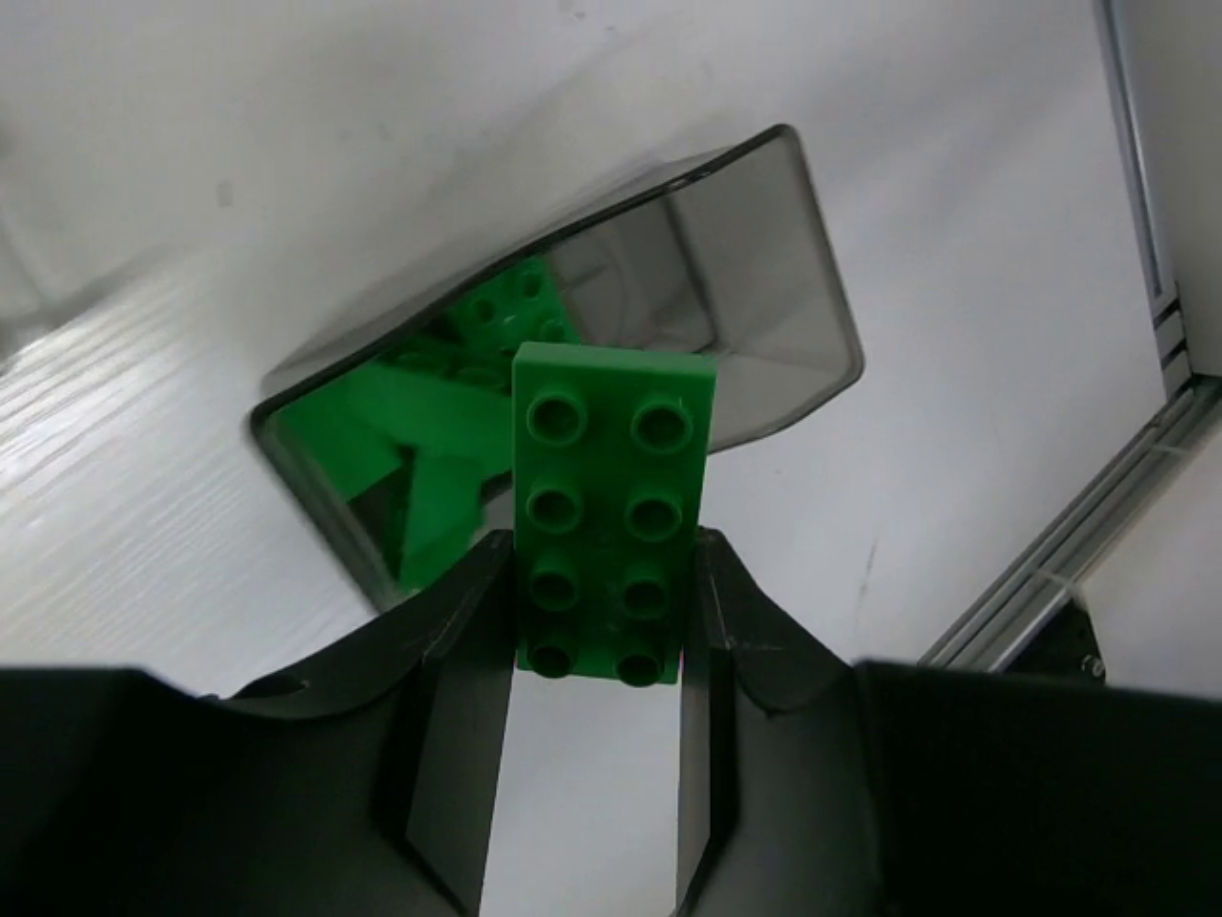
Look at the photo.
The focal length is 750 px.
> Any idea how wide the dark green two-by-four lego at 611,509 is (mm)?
Approx. 30 millimetres
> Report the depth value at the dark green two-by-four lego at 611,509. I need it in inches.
Approx. 4.9 inches
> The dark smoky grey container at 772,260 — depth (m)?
Approx. 0.245 metres
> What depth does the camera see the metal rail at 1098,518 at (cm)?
Approx. 42.7 centimetres
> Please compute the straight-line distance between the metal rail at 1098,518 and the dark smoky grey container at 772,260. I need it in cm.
Approx. 30.7 centimetres
